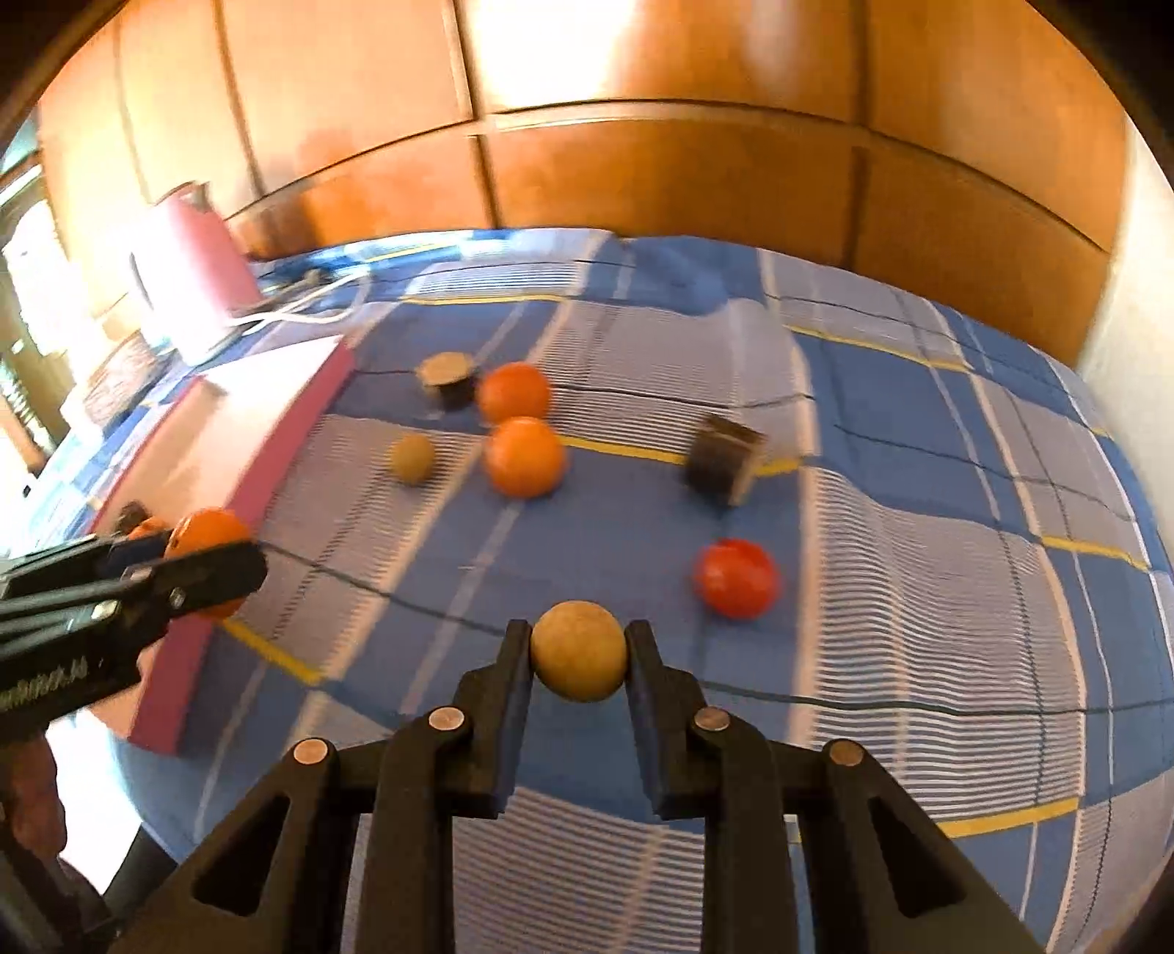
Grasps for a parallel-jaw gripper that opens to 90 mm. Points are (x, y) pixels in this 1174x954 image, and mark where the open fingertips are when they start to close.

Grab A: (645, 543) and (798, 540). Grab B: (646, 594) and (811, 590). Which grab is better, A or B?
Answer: B

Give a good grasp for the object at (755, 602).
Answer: [[670, 565], [795, 614]]

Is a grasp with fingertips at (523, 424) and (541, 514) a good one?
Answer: No

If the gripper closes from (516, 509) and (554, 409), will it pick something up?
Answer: No

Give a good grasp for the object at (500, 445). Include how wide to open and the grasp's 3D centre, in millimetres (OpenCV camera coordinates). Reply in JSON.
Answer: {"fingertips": [[468, 484], [586, 456]], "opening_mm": 57, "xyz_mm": [-23, -20, 208]}

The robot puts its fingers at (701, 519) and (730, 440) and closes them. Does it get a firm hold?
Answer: Yes

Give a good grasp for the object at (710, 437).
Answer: [[668, 456], [771, 500]]

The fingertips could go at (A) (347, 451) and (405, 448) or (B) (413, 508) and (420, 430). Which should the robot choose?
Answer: B

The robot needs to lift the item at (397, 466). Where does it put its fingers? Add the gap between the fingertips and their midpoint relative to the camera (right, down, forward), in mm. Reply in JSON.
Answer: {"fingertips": [[376, 486], [456, 446]], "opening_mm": 47, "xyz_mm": [-83, -24, 221]}

